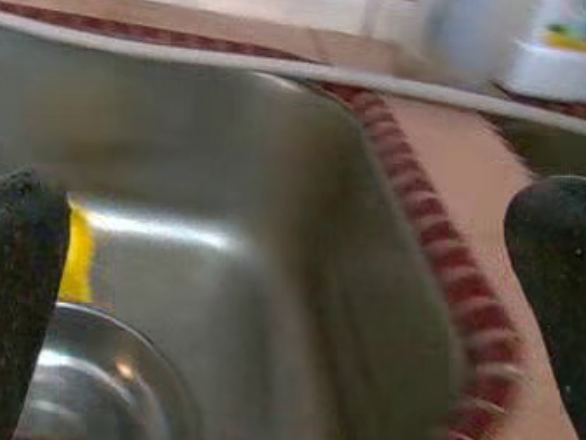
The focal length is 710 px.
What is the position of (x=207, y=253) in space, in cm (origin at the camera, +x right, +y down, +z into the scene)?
(-6.3, 2.4, 50.4)

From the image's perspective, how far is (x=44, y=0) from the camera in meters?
0.459

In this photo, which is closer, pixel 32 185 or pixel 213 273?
pixel 32 185

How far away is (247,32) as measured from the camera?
0.495m

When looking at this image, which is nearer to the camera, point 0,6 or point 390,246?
point 390,246

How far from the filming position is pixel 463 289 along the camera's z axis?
0.951 feet

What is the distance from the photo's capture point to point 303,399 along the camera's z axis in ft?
1.329

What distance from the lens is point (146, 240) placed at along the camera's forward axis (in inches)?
19.71

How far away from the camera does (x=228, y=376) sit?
0.428 m

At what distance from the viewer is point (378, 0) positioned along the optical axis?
53.3 cm

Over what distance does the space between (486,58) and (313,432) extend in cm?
25.4

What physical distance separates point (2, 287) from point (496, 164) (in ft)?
1.153

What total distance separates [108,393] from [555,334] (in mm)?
314

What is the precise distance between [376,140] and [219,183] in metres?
0.138

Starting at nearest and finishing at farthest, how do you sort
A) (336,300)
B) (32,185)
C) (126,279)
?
(32,185) → (336,300) → (126,279)

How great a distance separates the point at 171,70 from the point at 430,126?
16.9 centimetres

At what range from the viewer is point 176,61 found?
44.5cm

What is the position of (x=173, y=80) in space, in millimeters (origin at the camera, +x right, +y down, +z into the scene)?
(-81, -92, 453)

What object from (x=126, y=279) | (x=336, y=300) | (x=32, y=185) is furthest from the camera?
(x=126, y=279)

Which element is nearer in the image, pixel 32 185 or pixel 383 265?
pixel 32 185

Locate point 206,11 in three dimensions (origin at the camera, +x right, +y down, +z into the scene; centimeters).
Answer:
(-6.7, -15.8, 51.5)

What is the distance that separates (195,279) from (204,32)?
0.567 feet

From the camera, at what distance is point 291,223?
0.478 meters
